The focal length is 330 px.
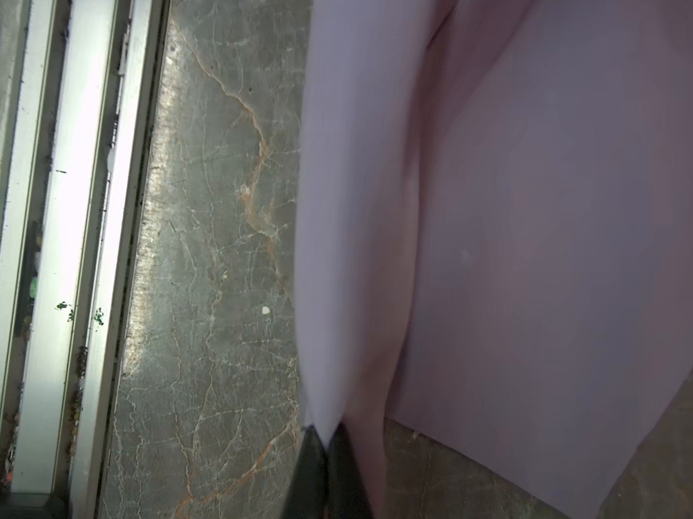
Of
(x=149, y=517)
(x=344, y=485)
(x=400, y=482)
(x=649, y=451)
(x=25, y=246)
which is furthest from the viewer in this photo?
(x=649, y=451)

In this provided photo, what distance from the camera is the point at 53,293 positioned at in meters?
0.167

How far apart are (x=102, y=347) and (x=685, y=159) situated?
1.303 feet

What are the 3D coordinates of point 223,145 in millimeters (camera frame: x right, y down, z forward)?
(-71, -61, 185)

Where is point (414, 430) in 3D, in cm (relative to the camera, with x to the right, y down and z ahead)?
(4.3, 10.5, 22.1)

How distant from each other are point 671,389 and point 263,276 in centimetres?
31.0

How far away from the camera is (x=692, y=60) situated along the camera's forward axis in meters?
0.252

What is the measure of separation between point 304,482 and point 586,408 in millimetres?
253

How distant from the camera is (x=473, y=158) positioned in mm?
209

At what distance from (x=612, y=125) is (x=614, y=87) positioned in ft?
0.076

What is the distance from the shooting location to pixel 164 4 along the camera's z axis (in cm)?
17.6

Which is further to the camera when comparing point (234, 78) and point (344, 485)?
point (234, 78)

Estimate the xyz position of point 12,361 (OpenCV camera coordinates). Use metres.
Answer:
(-0.180, 0.052, 0.163)

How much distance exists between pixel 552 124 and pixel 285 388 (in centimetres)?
22.8

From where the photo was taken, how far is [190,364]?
0.610ft

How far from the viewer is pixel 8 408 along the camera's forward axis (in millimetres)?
165

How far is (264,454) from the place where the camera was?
198 mm

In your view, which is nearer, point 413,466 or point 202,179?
point 202,179

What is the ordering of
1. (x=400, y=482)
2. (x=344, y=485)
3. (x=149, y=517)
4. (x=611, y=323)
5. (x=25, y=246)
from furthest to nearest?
(x=611, y=323) → (x=400, y=482) → (x=149, y=517) → (x=25, y=246) → (x=344, y=485)

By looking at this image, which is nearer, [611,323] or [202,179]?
[202,179]

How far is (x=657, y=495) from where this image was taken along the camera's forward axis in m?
0.270

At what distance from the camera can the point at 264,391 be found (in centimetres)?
19.7

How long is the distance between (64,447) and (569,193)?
1.114 ft
